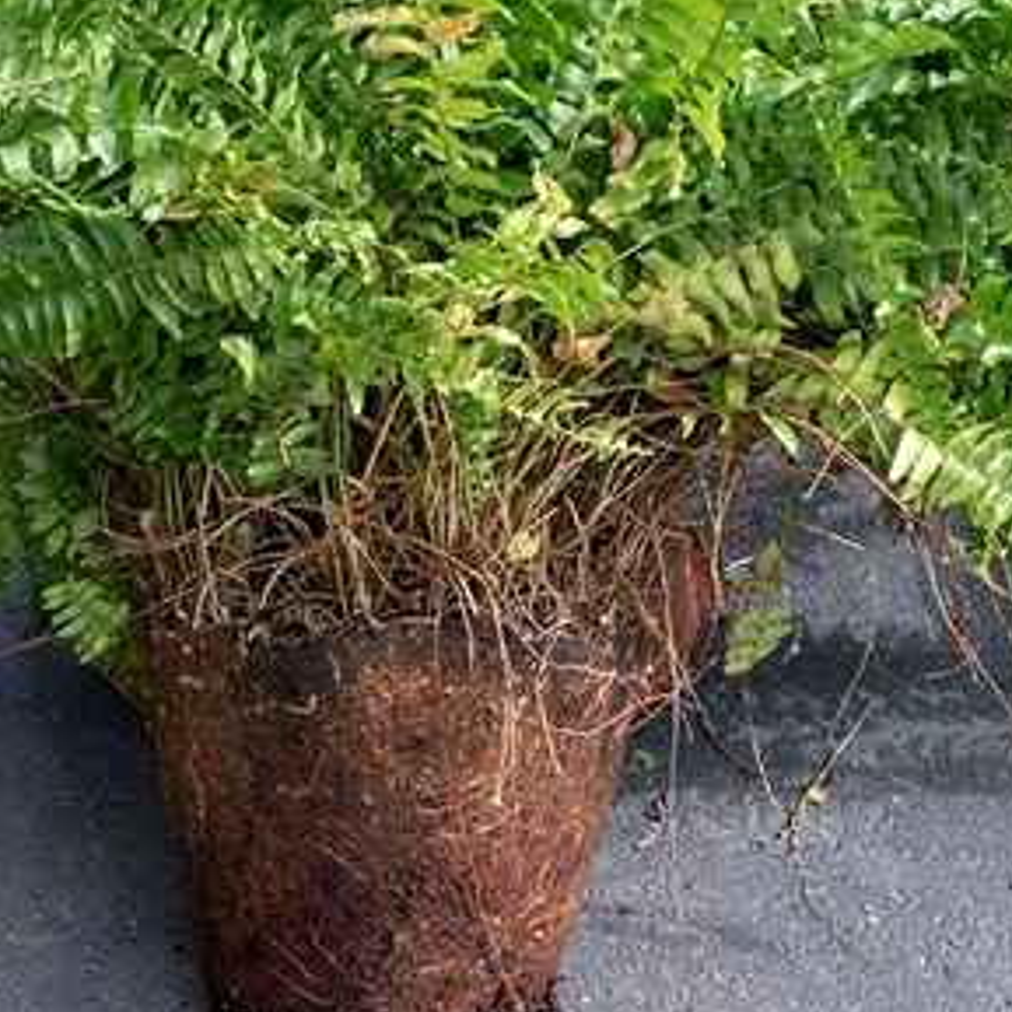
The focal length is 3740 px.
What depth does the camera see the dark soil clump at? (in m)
1.73
